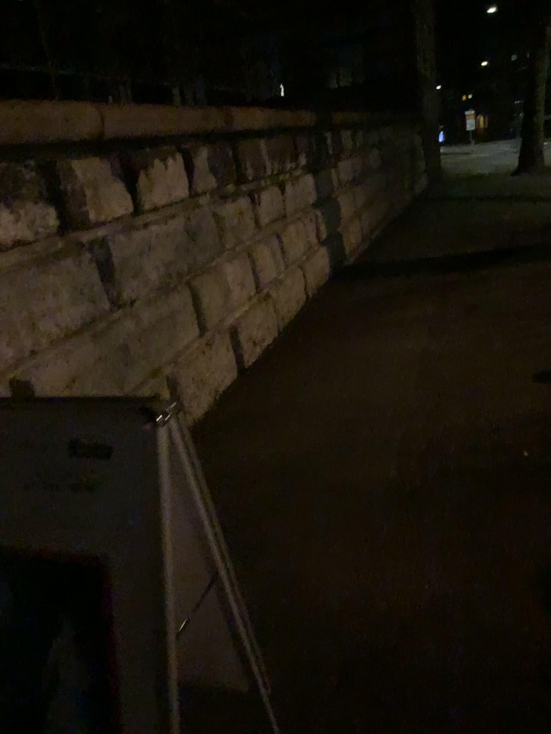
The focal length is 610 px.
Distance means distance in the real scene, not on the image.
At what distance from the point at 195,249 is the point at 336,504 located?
214 cm

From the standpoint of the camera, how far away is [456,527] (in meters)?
2.53

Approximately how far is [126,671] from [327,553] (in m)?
1.51

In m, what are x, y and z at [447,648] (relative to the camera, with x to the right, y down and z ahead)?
(0.54, 0.91, 1.93)

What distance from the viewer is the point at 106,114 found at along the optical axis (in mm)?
3088

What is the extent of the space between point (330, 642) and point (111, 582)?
3.95 ft

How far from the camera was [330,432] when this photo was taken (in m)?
3.56

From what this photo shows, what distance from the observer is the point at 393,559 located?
2377mm

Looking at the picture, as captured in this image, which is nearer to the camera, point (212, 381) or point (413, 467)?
point (413, 467)

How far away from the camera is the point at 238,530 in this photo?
106 inches

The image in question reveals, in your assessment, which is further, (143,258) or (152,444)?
(143,258)

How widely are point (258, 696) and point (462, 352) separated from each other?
3408 mm

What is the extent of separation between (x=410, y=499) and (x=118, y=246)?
6.55ft

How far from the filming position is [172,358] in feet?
12.2

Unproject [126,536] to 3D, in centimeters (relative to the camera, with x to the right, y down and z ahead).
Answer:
(-25, 29, 102)

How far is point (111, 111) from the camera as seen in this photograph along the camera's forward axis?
3.15 metres

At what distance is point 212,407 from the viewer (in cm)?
412

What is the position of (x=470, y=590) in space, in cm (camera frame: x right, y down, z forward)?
(69, 82, 216)

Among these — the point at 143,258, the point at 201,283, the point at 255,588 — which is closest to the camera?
the point at 255,588

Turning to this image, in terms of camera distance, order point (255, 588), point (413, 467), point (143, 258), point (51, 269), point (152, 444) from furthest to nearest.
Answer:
point (143, 258) > point (413, 467) > point (51, 269) > point (255, 588) > point (152, 444)

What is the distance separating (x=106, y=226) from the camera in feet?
10.6

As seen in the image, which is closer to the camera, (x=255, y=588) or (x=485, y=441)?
(x=255, y=588)

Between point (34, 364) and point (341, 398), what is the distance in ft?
6.72
